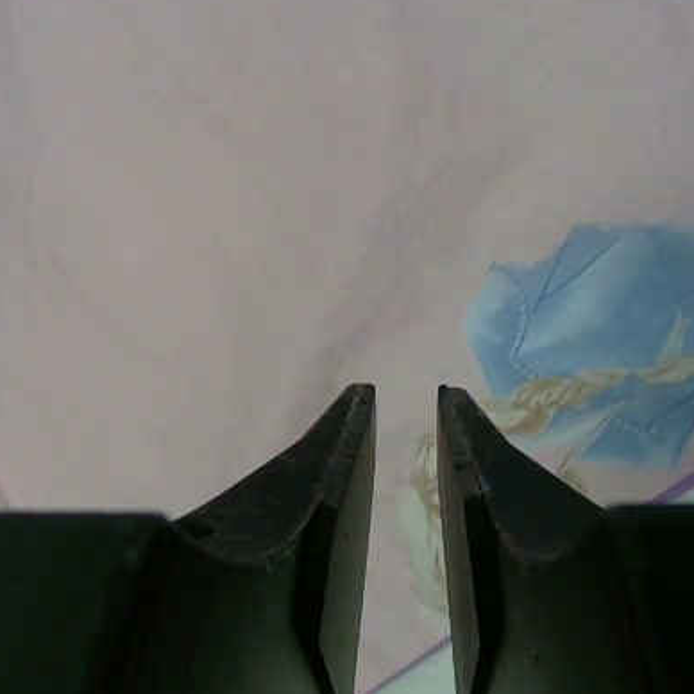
Please report the left/right offset of the cloth at (287, 145) from the gripper. Report lengths in cm. Answer in a sentence. -> Measured sideways from the fingers, the position of the cloth at (287, 145) is 4.2 cm left.
how far ahead along the gripper direction is the cloth at (287, 145)
Report lengths in cm. Answer in a sentence. -> Measured along the approach axis, the fingertips are short of the cloth at (287, 145) by 12.4 cm.
